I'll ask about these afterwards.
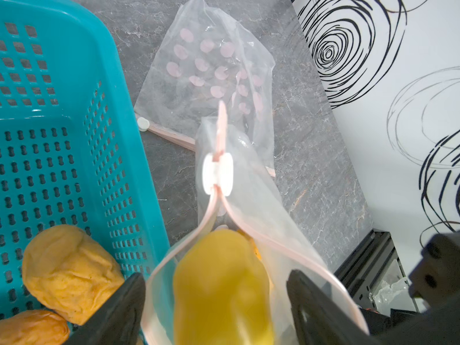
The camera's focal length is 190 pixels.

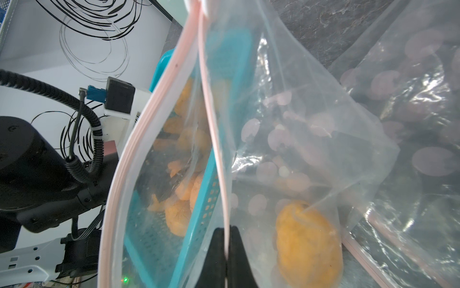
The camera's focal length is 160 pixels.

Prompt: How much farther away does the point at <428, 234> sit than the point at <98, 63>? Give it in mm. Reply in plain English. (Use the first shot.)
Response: About 381mm further away.

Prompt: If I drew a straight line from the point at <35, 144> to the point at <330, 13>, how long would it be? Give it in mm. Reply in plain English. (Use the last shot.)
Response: roughly 397mm

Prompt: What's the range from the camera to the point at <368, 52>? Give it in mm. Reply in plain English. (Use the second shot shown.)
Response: Roughly 204mm from the viewpoint.

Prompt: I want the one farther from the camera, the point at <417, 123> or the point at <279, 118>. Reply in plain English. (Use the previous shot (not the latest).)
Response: The point at <417, 123> is the more distant one.

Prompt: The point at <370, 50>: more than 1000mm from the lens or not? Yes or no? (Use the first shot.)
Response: No.

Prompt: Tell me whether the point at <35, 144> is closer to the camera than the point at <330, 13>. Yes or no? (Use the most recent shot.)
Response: Yes.

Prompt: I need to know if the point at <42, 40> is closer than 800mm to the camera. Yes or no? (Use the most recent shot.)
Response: Yes.

